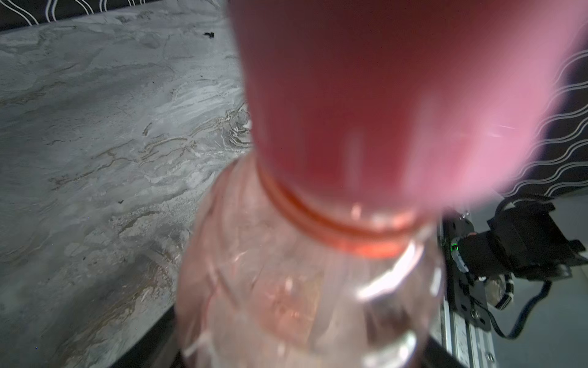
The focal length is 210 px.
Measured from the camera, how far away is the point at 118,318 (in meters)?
0.180

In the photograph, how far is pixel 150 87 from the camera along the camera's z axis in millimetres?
307

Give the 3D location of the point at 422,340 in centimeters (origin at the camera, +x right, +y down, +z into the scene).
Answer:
(3.9, 4.5, 6.0)

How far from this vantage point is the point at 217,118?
12.87 inches

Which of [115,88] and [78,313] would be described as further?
[115,88]

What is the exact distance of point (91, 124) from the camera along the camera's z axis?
24.9 centimetres

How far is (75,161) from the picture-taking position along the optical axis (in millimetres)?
224

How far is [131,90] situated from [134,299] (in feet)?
0.836

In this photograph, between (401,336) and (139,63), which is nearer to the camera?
(401,336)

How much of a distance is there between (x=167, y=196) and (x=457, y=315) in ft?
1.492

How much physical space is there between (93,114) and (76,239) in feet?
0.484

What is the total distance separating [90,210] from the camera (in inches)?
8.21

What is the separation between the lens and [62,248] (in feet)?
0.615

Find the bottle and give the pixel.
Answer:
(301, 287)

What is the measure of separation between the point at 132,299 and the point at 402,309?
323 mm

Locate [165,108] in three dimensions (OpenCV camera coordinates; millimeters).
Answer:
(-180, -89, 299)

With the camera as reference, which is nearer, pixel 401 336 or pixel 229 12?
pixel 401 336

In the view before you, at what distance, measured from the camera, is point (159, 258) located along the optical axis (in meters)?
0.212
